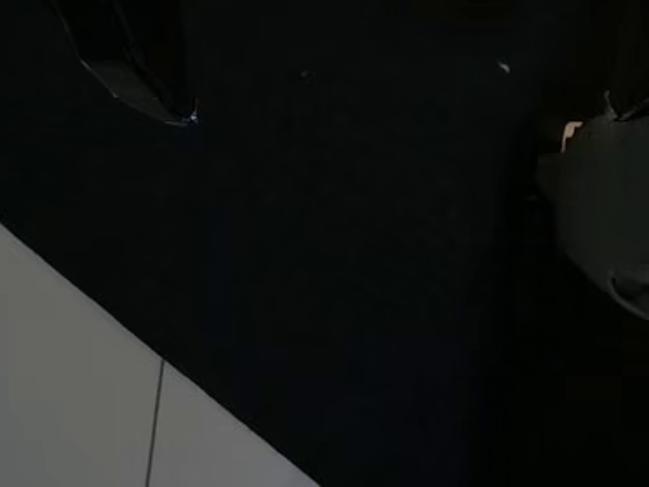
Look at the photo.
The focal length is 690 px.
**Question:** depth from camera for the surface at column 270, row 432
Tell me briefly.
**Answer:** The depth is 56.2 cm.

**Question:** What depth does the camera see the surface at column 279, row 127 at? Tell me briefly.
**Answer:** The depth is 57.7 cm.

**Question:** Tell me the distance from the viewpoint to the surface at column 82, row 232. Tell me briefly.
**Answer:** Roughly 59.4 cm.

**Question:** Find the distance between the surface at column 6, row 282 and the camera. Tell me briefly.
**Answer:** 59.9 cm, roughly.

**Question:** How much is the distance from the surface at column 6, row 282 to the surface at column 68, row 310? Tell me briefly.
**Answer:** It comes to 6.2 cm.

